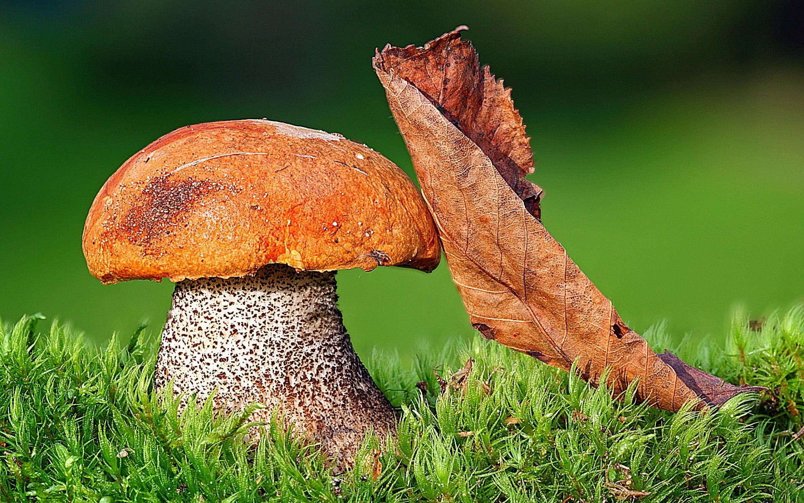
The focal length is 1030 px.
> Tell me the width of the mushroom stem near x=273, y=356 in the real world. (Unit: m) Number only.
0.03
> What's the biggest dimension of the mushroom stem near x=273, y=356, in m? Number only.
0.05
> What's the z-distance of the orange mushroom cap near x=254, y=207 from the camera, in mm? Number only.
174
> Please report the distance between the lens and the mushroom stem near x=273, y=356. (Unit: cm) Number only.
20
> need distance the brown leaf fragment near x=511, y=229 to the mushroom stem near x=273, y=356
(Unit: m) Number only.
0.05
